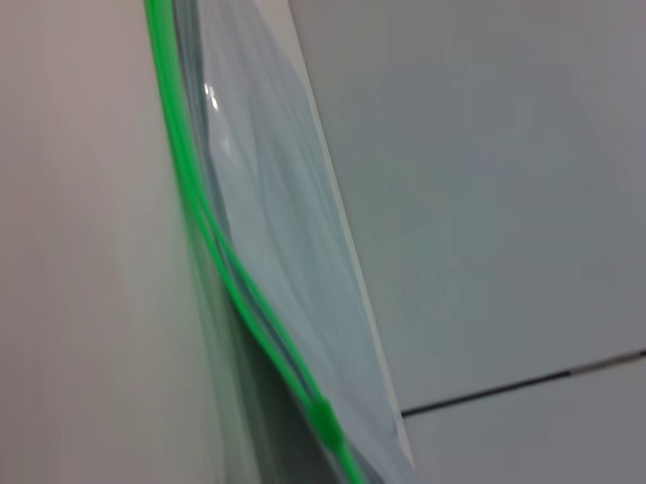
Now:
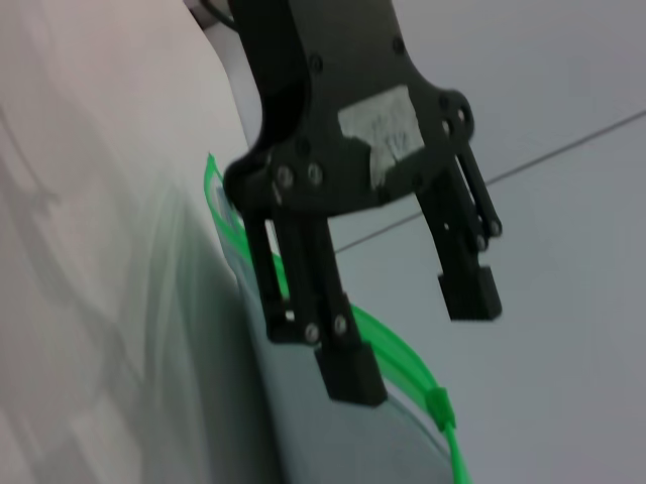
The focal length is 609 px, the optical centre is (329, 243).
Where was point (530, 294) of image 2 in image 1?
out of view
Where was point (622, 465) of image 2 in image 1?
[592, 144]
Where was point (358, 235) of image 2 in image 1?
out of view
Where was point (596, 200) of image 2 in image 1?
out of view
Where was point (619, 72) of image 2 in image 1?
out of view
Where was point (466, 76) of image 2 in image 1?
out of view
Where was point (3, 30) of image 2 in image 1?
out of view
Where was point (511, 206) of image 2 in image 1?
out of view
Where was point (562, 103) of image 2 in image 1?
out of view
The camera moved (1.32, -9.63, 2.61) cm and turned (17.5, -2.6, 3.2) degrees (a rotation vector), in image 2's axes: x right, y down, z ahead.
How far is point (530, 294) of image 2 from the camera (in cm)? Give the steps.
In image 1: out of view, so can't triangulate
Estimated depth ≈ 48.8 cm
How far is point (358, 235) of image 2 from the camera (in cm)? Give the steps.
In image 1: out of view, so can't triangulate
Estimated depth ≈ 53.7 cm
